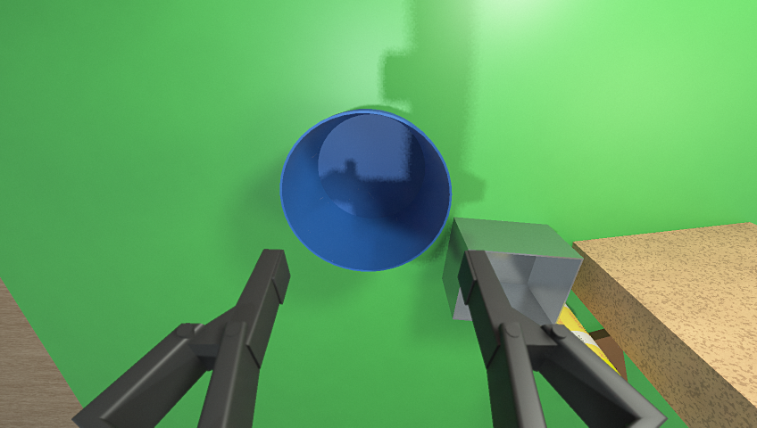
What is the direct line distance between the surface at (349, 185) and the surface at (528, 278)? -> around 10.0 inches
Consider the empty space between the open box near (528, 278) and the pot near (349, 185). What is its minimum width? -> around 1.7 inches
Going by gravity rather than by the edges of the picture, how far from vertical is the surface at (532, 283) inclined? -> around 1°
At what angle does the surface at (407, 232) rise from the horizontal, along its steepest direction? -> around 83°
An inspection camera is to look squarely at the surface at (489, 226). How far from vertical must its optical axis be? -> around 90°
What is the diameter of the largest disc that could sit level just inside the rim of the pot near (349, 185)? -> around 5.4 inches
